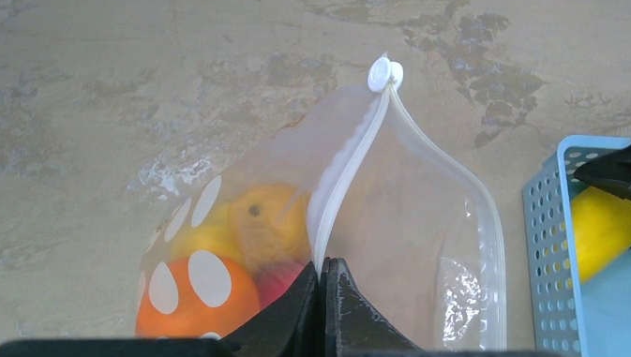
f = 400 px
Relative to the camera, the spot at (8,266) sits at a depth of 37.0 centimeters.
